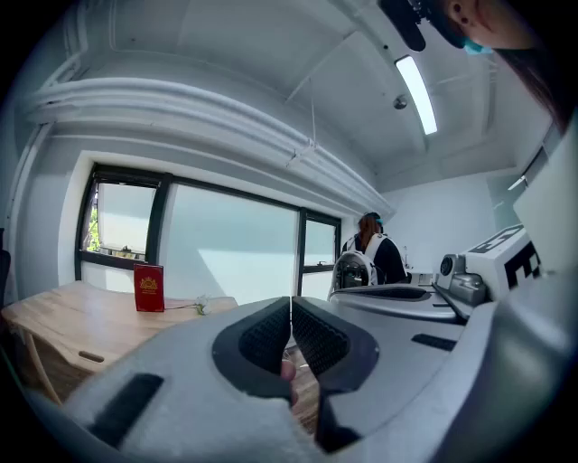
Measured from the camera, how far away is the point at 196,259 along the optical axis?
1.219m

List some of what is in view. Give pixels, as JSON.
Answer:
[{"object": "person", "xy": [370, 247]}]

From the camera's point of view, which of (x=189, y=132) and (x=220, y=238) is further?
(x=220, y=238)

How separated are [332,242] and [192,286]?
2.176 metres

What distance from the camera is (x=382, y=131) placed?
6.109 feet

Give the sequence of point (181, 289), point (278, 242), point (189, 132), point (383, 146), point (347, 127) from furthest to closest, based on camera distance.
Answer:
point (383, 146), point (347, 127), point (278, 242), point (181, 289), point (189, 132)

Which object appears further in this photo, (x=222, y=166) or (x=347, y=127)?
(x=347, y=127)

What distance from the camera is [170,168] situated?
937 mm

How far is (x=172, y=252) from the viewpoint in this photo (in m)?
1.084

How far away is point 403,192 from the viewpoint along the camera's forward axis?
2358 mm

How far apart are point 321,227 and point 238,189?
1404 mm

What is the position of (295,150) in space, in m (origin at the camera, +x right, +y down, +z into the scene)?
(0.067, -0.719, 1.123)

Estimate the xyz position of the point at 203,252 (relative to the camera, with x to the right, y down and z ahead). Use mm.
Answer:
(-875, 233, 1267)

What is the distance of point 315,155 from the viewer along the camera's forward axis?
111.0 centimetres

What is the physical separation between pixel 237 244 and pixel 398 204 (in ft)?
10.404

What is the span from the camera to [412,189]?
2190mm

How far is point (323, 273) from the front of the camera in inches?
85.00

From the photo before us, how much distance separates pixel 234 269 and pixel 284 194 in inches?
39.75
